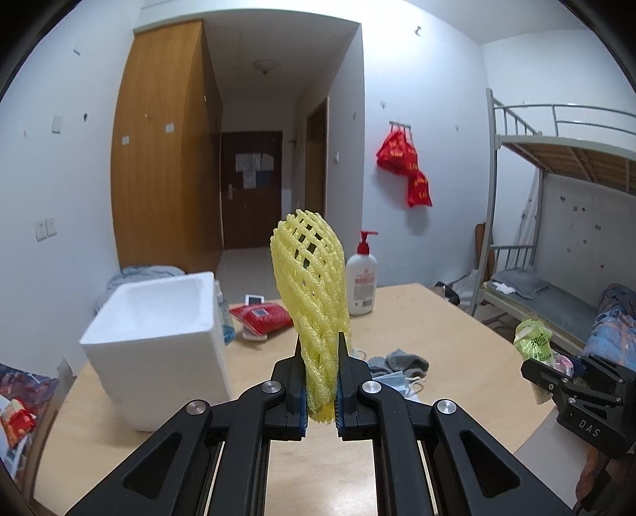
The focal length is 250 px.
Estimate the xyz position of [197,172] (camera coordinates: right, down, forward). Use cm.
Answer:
(-109.4, -93.2, 185.8)

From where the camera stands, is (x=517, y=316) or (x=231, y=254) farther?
(x=231, y=254)

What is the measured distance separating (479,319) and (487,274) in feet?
1.590

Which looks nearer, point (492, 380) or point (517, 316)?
point (492, 380)

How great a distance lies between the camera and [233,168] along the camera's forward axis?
361.9cm

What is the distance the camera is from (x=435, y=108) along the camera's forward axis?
157.1 cm

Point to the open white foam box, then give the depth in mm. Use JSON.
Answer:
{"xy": [159, 341], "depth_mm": 203}

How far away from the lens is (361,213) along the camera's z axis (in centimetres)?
172.2

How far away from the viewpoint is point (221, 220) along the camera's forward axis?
383.7 cm

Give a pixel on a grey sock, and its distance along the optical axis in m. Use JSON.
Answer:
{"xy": [406, 361], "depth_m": 0.366}

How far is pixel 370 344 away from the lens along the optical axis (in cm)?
47.1

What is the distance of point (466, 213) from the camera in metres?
2.020

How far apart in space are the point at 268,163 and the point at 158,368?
4.144 meters

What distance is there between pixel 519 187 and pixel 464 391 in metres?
2.456

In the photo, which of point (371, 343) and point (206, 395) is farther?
point (371, 343)

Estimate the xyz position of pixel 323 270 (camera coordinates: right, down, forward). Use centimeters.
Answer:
(0.2, -0.3, 11.4)

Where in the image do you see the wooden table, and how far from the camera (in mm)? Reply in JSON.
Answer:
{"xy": [437, 318], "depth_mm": 563}

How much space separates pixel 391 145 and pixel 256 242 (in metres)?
3.110

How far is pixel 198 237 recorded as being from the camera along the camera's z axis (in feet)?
6.556

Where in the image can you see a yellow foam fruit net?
(310, 278)

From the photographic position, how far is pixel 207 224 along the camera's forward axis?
2.433 metres
